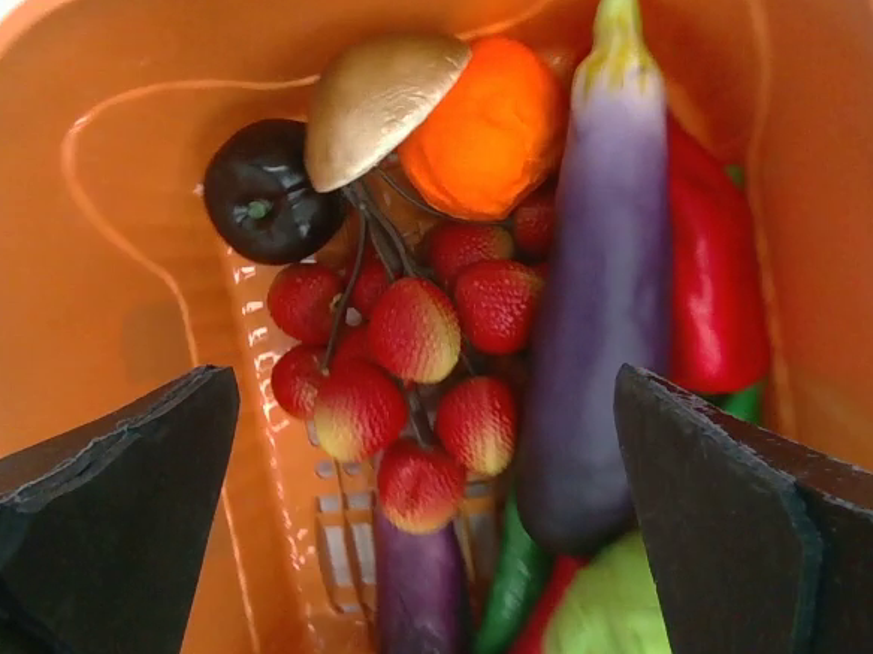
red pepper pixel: 715,266
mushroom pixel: 378,87
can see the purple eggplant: True.
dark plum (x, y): 259,191
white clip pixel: Not visible.
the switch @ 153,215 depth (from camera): Not in this picture.
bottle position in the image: Can't see any bottle.
